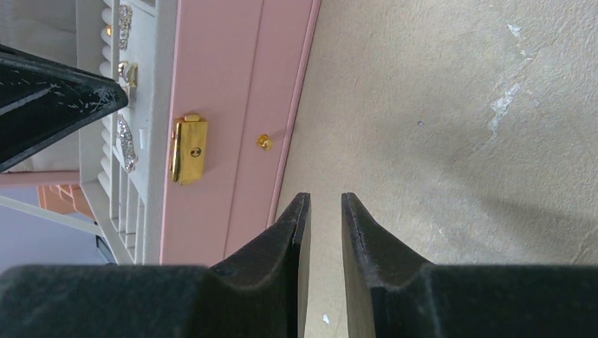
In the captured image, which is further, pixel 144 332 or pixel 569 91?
pixel 569 91

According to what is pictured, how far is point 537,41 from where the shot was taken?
0.406 feet

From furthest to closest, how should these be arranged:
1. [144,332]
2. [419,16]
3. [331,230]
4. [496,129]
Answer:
[331,230], [419,16], [496,129], [144,332]

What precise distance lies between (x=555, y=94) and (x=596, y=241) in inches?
2.02

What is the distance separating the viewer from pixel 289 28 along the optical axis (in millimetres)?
200

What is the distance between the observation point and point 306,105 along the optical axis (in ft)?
0.741

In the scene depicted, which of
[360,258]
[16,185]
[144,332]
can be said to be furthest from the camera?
[16,185]

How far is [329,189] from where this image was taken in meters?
0.218

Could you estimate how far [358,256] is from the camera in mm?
83

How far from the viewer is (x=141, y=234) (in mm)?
249

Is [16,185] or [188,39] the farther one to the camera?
[16,185]

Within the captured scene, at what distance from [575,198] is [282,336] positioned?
0.370 ft

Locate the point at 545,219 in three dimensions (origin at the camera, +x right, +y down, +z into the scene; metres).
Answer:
(0.089, 0.018, 0.129)

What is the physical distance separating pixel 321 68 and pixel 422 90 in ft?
0.225

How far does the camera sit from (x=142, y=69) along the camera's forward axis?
21.2 cm

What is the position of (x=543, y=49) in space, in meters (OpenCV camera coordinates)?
(0.085, -0.041, 0.122)

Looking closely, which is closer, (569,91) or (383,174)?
(569,91)

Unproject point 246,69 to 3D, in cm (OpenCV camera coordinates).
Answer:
(-2.7, -5.1, 19.6)

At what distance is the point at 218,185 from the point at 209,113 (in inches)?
1.78

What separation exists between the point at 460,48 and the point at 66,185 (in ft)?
1.330

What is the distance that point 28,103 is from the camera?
191 mm

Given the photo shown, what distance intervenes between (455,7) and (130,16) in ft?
0.585

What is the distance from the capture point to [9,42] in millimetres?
294
